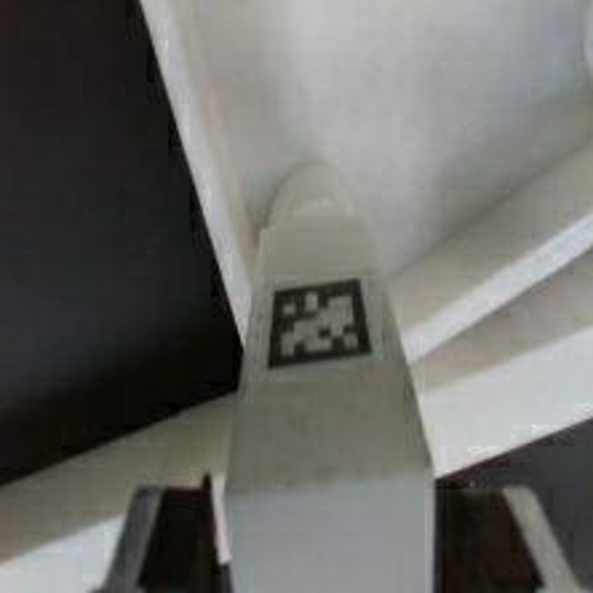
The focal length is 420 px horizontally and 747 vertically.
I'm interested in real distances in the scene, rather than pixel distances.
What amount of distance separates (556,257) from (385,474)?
9.5 centimetres

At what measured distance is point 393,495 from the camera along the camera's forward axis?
0.061 meters

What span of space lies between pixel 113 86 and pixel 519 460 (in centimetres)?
17.9

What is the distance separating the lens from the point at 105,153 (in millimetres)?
145

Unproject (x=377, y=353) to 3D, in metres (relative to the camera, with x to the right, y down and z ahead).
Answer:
(0.015, 0.006, 0.078)

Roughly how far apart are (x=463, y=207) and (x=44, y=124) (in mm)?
144

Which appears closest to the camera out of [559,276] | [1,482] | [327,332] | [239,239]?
[327,332]

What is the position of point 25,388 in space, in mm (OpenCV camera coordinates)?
(-104, 20, 164)

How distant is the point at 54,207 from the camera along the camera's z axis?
0.148 metres

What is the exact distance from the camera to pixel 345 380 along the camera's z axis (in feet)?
0.243

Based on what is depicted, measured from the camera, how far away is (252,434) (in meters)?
0.067

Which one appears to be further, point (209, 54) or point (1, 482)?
point (1, 482)

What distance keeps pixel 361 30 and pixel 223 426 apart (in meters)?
0.093

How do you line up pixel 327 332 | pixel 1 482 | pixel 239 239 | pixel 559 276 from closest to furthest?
pixel 327 332 < pixel 239 239 < pixel 559 276 < pixel 1 482

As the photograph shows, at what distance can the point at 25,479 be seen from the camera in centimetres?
17.1

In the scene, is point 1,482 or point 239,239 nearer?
point 239,239

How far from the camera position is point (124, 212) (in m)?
0.150

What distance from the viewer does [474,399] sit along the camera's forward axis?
0.139 meters

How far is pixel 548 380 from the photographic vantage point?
0.138 meters

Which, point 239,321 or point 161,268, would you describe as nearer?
point 239,321

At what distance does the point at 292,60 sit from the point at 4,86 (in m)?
0.094

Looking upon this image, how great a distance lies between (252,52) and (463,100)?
71mm

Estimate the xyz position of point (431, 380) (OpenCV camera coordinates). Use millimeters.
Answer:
(45, 16, 140)
